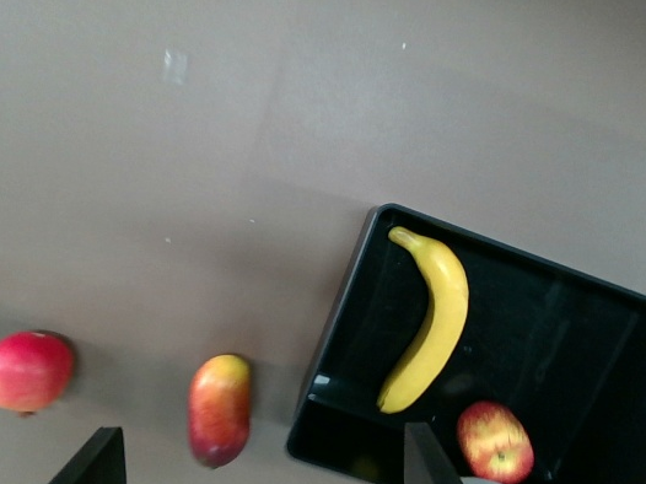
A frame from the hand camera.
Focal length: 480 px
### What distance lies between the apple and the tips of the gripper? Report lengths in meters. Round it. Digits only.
0.37

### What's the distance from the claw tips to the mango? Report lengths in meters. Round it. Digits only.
0.32

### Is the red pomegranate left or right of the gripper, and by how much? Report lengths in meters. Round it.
0.25 to the left

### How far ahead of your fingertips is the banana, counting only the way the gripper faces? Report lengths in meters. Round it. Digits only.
0.30

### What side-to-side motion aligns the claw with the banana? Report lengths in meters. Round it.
0.14 to the right

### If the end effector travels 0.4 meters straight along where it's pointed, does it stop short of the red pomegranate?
No

